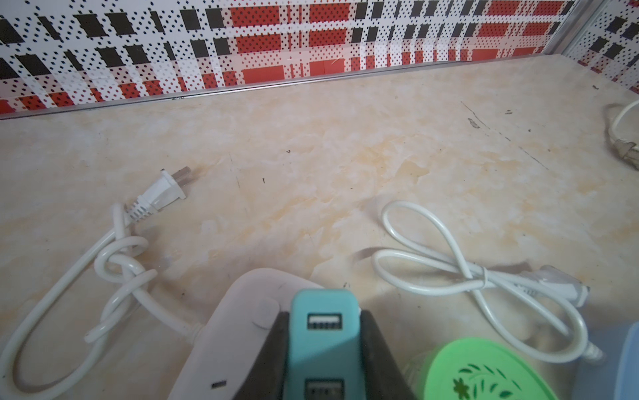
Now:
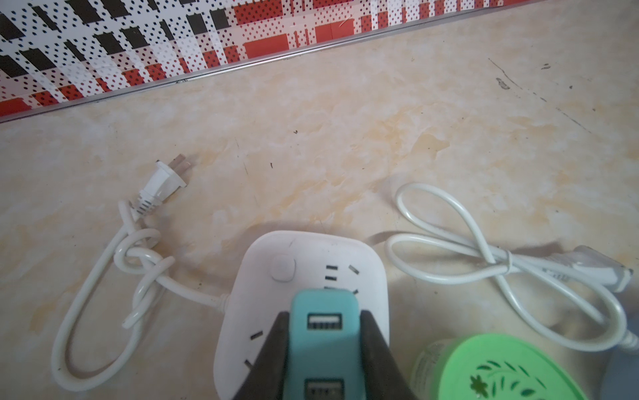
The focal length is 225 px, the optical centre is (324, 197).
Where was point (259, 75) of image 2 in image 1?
[255, 99]
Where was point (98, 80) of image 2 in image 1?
[92, 90]
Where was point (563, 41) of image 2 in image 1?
[521, 93]
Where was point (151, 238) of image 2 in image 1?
[138, 246]
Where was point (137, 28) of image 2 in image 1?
[140, 46]
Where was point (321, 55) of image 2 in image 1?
[314, 87]
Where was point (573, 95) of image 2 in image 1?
[532, 137]
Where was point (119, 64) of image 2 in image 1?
[117, 77]
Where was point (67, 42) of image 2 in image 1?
[67, 52]
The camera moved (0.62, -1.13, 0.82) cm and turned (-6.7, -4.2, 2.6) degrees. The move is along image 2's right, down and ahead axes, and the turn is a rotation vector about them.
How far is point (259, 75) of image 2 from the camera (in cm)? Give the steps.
Match in image 1: (255, 99)
Lens distortion: small, but non-square pixels can throw off triangulation
Depth ~ 29.9 cm
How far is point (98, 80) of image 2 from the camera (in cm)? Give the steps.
Match in image 1: (92, 90)
Lens distortion: small, but non-square pixels can throw off triangulation
Depth ~ 31.0 cm
